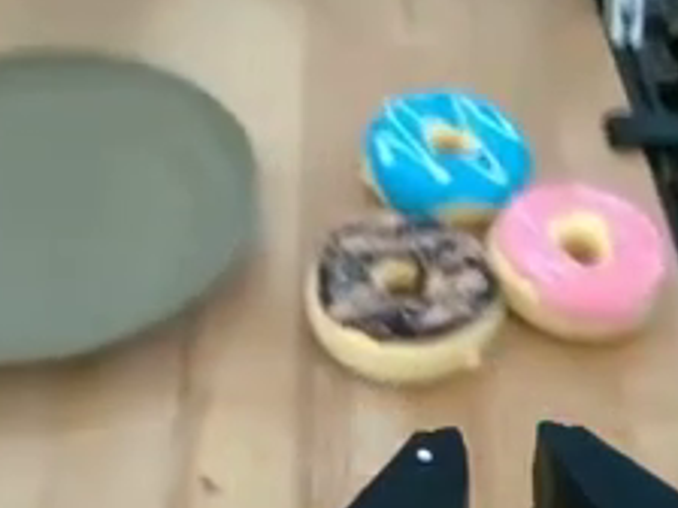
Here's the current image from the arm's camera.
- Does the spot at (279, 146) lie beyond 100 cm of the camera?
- no
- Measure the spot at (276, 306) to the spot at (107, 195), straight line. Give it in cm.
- About 10.0 cm, straight-line.
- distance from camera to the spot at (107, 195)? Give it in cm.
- Roughly 46.7 cm from the viewpoint.
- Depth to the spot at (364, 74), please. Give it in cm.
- 56.2 cm from the camera.
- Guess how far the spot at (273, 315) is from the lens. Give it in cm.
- The spot at (273, 315) sits about 43.3 cm away.
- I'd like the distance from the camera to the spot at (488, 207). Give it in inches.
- It's about 18.3 in away.
